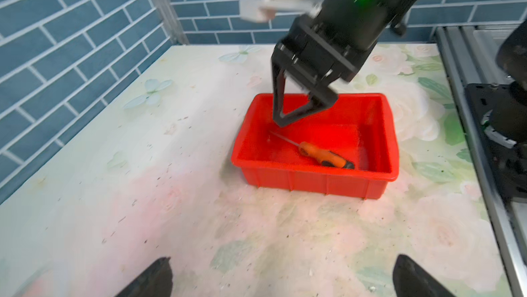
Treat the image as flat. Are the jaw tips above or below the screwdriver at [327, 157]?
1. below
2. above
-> 1. below
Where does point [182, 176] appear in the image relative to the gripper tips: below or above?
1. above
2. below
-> 1. above
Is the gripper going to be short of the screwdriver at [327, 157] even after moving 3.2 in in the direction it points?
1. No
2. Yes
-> 2. Yes
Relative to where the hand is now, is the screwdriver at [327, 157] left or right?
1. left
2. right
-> 2. right
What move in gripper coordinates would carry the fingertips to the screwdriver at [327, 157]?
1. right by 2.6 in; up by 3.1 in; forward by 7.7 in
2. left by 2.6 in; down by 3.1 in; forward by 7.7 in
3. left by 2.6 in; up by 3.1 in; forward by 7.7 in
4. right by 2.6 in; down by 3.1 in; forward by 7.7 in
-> 4. right by 2.6 in; down by 3.1 in; forward by 7.7 in
